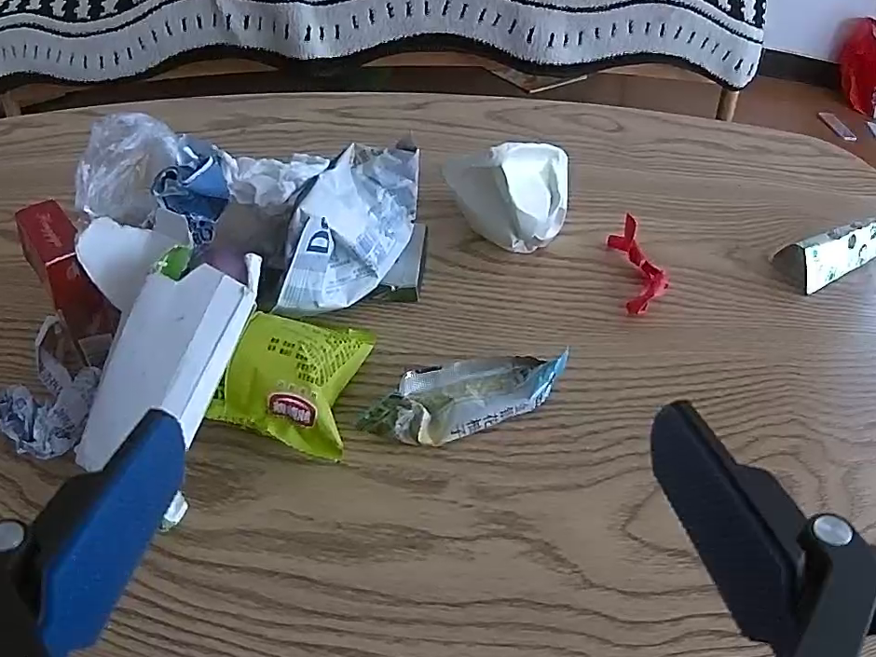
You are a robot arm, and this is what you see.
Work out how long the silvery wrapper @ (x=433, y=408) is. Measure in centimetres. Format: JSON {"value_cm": 9.2}
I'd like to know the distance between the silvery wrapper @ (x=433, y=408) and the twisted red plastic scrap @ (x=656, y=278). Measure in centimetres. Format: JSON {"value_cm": 15.6}
